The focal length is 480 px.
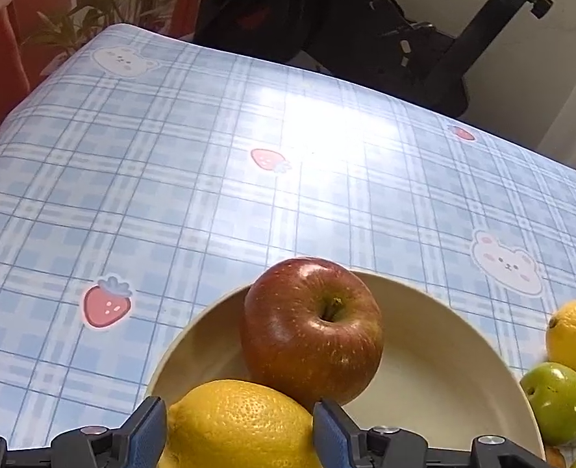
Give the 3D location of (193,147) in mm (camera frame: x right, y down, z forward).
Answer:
(-65, -61, 331)

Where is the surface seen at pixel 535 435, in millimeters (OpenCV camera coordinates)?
(127, 95, 206)

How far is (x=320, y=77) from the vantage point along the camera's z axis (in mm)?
452

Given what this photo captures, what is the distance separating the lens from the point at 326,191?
333mm

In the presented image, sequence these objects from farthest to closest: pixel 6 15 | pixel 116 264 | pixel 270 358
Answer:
pixel 6 15, pixel 116 264, pixel 270 358

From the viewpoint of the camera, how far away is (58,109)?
0.331 m

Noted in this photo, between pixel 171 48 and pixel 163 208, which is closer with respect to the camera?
pixel 163 208

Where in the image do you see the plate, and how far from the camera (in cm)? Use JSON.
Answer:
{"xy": [461, 367], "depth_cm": 24.1}

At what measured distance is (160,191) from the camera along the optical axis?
0.295 metres

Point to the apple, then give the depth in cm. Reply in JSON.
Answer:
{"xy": [312, 328], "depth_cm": 18.1}

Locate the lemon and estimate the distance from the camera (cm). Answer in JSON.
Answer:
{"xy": [243, 452], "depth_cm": 13.4}

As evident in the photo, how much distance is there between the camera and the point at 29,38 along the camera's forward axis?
2.182 feet

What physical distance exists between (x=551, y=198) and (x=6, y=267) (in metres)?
0.455

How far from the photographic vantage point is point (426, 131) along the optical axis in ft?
1.425

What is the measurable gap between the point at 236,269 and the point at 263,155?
0.108 meters

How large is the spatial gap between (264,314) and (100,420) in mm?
89

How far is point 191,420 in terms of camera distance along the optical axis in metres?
0.141

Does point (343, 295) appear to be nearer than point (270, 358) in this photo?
No

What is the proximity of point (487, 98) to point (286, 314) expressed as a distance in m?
1.261

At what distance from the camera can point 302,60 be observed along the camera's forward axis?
1234 mm
